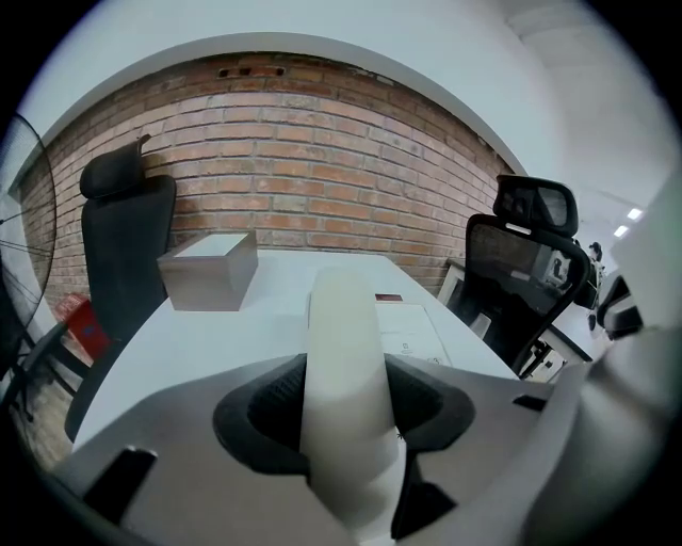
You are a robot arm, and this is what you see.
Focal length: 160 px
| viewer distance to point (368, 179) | 0.535 m |
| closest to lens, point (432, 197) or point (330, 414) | point (330, 414) |
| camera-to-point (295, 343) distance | 0.211 m |
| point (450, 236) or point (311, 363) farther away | point (450, 236) |
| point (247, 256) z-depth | 0.312 m |
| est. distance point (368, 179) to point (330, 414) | 0.638 m |
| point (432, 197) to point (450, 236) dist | 0.251 m |
